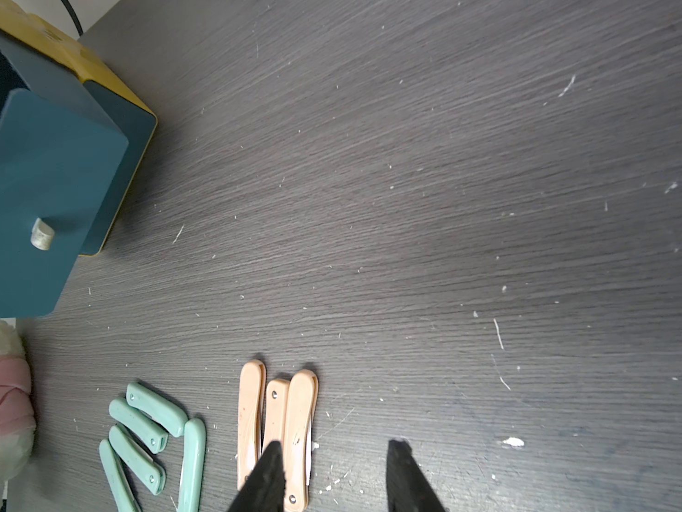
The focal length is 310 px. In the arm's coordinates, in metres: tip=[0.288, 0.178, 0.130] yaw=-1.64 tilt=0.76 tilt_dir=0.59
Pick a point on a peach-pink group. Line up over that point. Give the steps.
Peach-pink group: at (250, 412)
Spot straight below the gripper: (346, 455)
Offset right in the picture ≈ -0.152 m
Offset up in the picture ≈ -0.035 m, after correcting for the viewing angle (in raw pixels, the point is above the landing spot)
Picture right, in the arm's axes = (cos(yaw), sin(yaw)) = (cos(-1.64), sin(-1.64)) = (-0.069, -0.998)
Picture up, in the arm's axes = (-sin(yaw), cos(yaw)) = (0.998, -0.069)
Move = offset right × picture right + offset up × picture up = -0.152 × (-0.069, -0.998) + (-0.035) × (0.998, -0.069) = (-0.024, 0.154) m
Goal = tip + move = (0.288, 0.178) + (-0.024, 0.154) = (0.264, 0.332) m
Distance to move = √((-0.024)² + 0.154²) = 0.156 m
Lined up already (within 0.02 m)? 0.156 ≥ 0.02, so no
